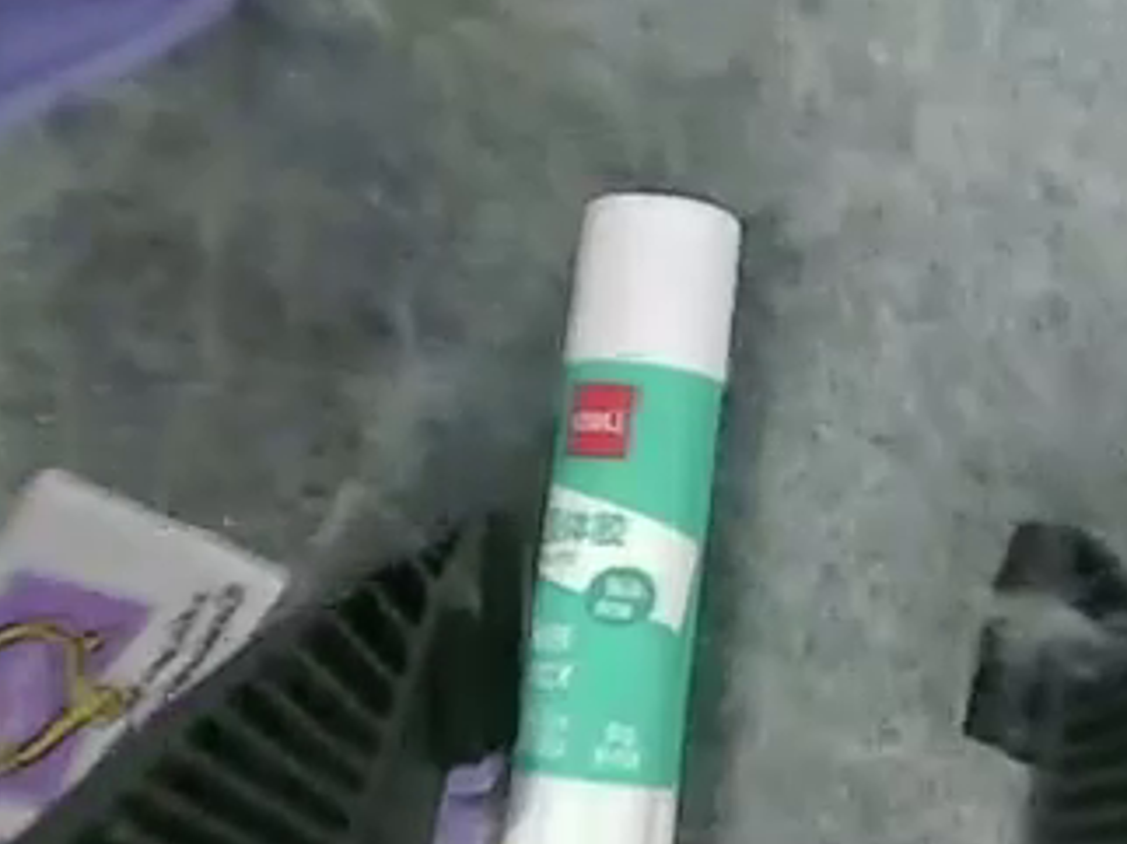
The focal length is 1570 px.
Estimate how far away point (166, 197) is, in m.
0.224
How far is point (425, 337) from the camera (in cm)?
21.1
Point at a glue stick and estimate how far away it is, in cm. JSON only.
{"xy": [624, 551], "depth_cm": 18.0}
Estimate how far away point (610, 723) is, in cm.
17.6
